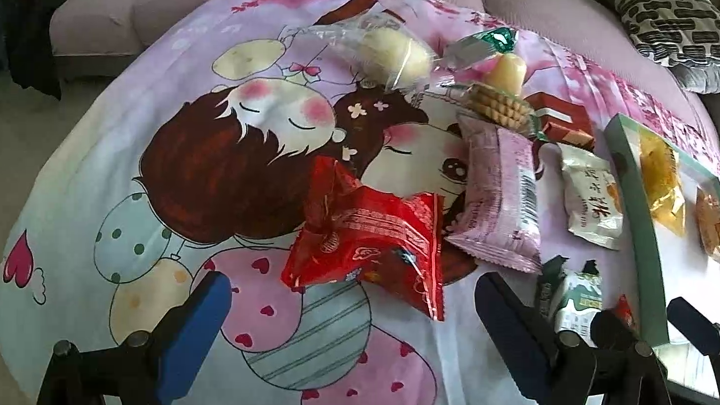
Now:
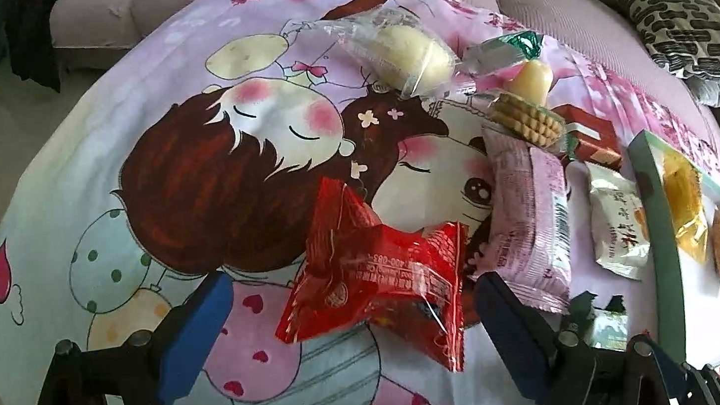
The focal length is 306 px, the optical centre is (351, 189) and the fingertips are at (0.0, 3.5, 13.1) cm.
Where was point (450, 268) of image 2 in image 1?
[427, 230]
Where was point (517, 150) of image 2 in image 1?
[486, 131]
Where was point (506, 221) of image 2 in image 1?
[476, 190]
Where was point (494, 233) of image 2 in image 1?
[467, 202]
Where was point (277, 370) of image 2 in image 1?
[281, 323]
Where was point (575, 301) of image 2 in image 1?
[548, 264]
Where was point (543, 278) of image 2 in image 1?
[512, 240]
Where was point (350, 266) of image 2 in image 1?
[342, 231]
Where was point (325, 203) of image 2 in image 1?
[320, 178]
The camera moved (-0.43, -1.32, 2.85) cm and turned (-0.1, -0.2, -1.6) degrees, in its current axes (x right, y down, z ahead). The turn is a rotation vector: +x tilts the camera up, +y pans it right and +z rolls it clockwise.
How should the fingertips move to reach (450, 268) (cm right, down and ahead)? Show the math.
Same point in image 1: (427, 230)
Lens distortion: too large to triangulate
Estimated depth ~ 12.6 cm
Right of the camera ~ 4.4 cm
Down from the camera ~ 3.5 cm
Offset = (right, down, depth) - fingertips = (4.4, 3.5, 12.6) - (0.0, 3.5, 13.1) = (4.4, 0.0, -0.5) cm
Between the fingers? maybe
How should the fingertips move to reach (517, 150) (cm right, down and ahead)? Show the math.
Same point in image 1: (486, 131)
Lens distortion: too large to triangulate
Estimated depth ~ 15.4 cm
Right of the camera ~ 9.4 cm
Down from the camera ~ -2.2 cm
Offset = (right, down, depth) - fingertips = (9.4, -2.2, 15.4) - (0.0, 3.5, 13.1) = (9.4, -5.7, 2.3) cm
Between the fingers? no
